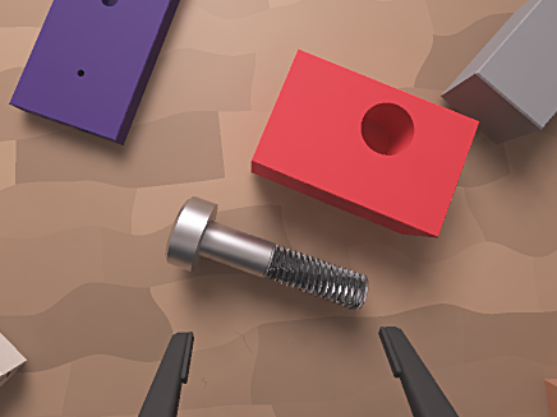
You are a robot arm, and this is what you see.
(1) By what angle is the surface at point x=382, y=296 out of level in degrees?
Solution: 0
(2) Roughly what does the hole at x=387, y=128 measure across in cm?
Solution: 2.7
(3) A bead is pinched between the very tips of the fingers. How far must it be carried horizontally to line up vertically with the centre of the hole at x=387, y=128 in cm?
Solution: 10.4
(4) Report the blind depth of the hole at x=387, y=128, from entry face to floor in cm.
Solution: 2.8
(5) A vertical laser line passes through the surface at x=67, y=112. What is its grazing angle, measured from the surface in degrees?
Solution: 90
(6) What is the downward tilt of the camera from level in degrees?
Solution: 84
